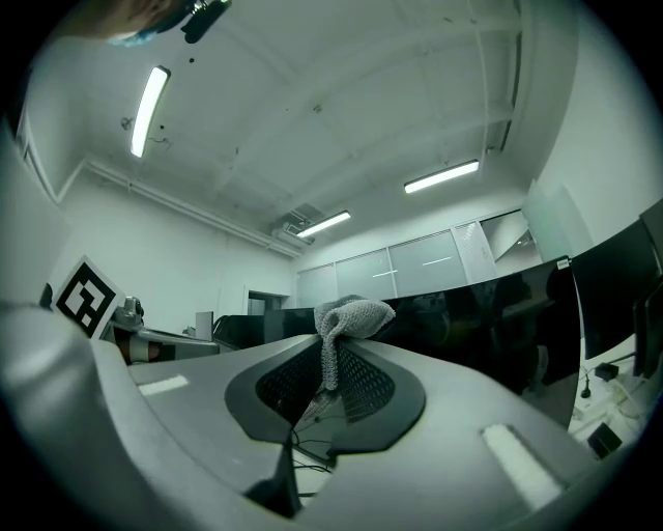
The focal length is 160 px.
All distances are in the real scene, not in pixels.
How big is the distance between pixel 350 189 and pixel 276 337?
3309 mm

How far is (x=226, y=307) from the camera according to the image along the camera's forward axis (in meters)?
2.56

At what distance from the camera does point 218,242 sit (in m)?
2.73

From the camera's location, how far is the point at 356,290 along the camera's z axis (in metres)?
2.98

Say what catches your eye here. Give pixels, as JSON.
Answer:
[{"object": "monitor", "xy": [466, 311]}, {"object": "cloth", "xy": [347, 317]}]

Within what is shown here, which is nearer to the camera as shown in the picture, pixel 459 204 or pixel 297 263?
pixel 459 204

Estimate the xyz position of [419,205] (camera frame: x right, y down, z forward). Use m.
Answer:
(1.676, -1.025, 2.692)

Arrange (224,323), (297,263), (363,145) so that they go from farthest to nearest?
(297,263) > (363,145) > (224,323)

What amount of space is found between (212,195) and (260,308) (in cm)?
276.8

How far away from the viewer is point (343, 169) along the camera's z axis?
8.133 feet

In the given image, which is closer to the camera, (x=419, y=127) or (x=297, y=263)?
(x=419, y=127)

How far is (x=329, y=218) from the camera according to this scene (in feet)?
8.99

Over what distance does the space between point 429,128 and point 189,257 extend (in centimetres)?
450.0

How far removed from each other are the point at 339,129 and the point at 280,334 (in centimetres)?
260.9

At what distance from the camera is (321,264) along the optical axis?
12.019ft

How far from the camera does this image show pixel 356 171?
2.46 meters

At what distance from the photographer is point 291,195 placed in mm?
3108

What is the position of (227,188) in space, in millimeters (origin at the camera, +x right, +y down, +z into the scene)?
(-2045, -1390, 2575)
